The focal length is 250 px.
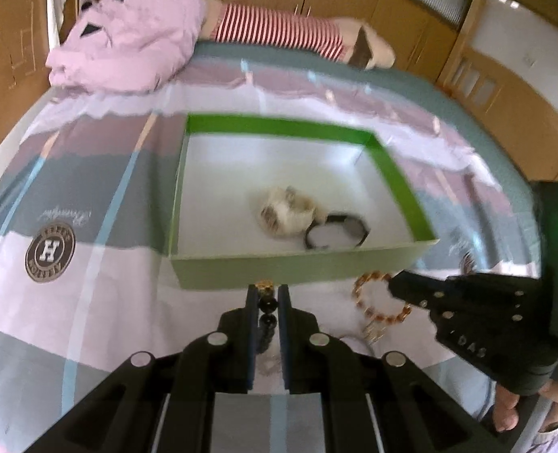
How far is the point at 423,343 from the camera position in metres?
0.242

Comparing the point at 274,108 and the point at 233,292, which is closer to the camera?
the point at 233,292

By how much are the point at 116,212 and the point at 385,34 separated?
1523 mm

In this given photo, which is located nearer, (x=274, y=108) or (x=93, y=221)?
(x=93, y=221)

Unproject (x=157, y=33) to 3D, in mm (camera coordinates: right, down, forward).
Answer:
(-287, -475, 412)

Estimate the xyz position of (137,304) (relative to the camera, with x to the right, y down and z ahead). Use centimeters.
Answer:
(-13.5, 7.5, 20.2)

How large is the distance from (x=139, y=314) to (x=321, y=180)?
11.63 inches

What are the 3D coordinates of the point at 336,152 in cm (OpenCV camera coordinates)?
(9.3, -11.8, 37.7)

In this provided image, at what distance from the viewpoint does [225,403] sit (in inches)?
6.84

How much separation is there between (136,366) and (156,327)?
16.2 cm

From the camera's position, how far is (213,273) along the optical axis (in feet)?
0.656

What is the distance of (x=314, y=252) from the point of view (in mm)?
199

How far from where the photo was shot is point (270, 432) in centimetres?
16.4

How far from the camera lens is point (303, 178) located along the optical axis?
35.4 cm

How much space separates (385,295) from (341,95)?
1.767ft

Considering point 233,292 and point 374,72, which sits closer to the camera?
point 233,292

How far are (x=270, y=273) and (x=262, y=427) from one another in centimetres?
14.6

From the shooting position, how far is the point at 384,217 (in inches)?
13.48

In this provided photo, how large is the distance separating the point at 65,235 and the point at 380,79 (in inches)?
43.71

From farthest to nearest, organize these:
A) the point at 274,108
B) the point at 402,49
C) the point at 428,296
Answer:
the point at 402,49 → the point at 274,108 → the point at 428,296

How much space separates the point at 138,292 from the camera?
0.685 ft

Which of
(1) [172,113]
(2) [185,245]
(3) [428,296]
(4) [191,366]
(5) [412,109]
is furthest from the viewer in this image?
(5) [412,109]

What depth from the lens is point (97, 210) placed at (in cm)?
25.1
